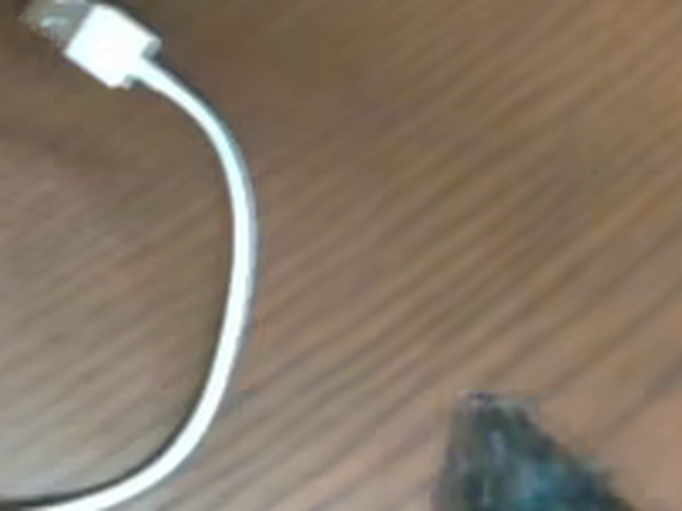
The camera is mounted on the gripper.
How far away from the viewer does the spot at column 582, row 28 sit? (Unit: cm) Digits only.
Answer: 25.5
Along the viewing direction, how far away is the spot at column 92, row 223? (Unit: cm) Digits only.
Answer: 23.1
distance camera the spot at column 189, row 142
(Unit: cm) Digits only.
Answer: 23.6
